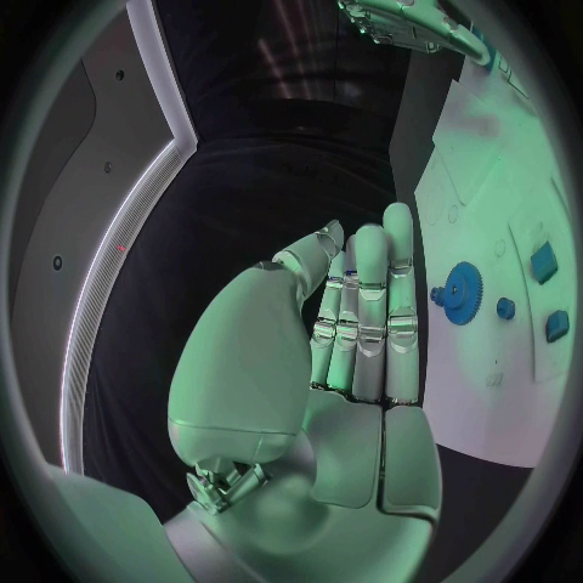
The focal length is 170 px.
**Question:** What's the camera depth reading for pixel 180,128? Report lengths in centimetres.
**Answer:** 96.3 centimeters

**Question:** Find the distance between pixel 318,122 and the camera. Report lengths in centimetres.
**Answer:** 89.8 centimeters

**Question:** closest to cam between pixel 175,185 and pixel 210,203?
**Answer:** pixel 210,203

**Question:** What distance is pixel 329,146 from the camera at? Report lengths in centimetres.
**Answer:** 94.1 centimeters

**Question:** What distance separates pixel 383,159 from the camera? Report lengths in centimetres.
**Answer:** 89.2 centimeters

**Question:** How far off is pixel 309,139 from whoever took this picture? Report lengths in centimetres.
**Answer:** 98.4 centimeters

**Question:** Not the pixel distance, the real one: how far is pixel 329,146 from pixel 180,128? Report lengths in centimetres.
**Answer:** 128.3 centimeters

